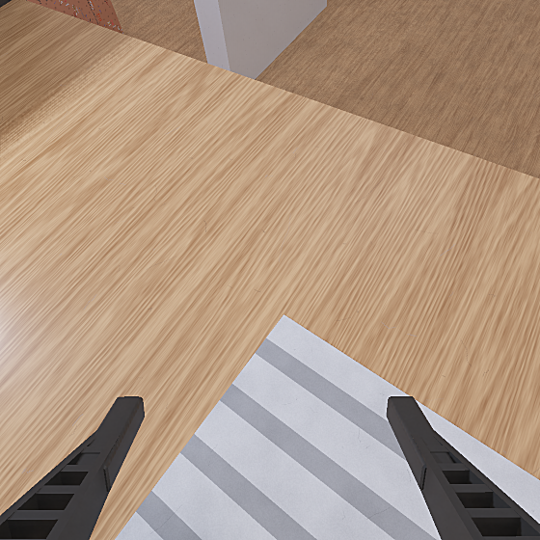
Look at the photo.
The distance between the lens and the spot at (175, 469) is 25 cm.
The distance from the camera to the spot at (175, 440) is 26 cm.
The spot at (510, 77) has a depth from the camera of 143 cm.
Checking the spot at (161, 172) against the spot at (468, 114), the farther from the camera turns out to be the spot at (468, 114).
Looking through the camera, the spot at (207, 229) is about 34 cm away.
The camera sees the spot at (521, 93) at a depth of 139 cm.
